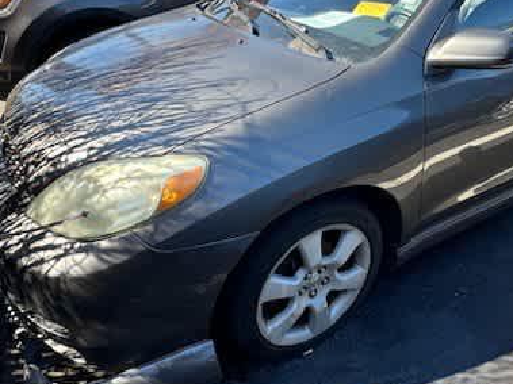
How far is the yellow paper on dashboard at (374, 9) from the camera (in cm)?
245.3
